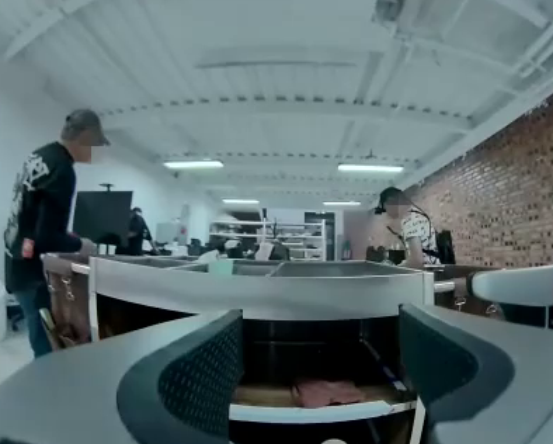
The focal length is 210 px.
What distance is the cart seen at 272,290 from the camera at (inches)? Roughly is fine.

It's about 15 inches away.

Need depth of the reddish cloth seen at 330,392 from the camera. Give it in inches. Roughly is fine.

Somewhere near 16 inches.

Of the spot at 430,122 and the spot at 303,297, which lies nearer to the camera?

Closer: the spot at 303,297

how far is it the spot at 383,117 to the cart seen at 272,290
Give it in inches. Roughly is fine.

The distance is about 109 inches.

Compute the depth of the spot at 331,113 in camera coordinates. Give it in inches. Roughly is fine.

94 inches, roughly.

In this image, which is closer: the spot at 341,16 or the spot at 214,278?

I'd say the spot at 214,278.

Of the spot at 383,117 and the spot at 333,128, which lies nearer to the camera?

The spot at 383,117 is closer.

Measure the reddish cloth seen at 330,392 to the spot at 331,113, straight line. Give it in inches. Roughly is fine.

Approximately 107 inches.

